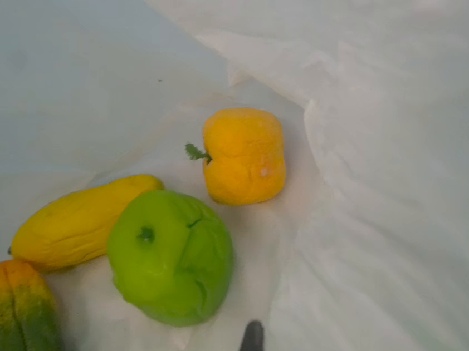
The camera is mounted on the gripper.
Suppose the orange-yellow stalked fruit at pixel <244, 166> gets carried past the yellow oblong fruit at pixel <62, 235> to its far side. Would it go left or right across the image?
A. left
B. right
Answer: A
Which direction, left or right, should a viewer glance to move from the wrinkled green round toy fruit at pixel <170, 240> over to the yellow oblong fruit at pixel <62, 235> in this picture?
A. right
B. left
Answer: B
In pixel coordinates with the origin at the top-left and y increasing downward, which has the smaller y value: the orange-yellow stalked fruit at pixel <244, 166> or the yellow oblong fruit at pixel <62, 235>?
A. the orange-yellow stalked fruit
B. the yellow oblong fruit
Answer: A
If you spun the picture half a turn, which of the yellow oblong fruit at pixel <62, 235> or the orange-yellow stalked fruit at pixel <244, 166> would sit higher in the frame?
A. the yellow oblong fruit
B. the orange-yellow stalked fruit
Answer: A
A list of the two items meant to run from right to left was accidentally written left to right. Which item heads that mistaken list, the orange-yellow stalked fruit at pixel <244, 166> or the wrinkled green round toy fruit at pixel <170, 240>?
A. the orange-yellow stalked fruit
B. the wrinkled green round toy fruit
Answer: B
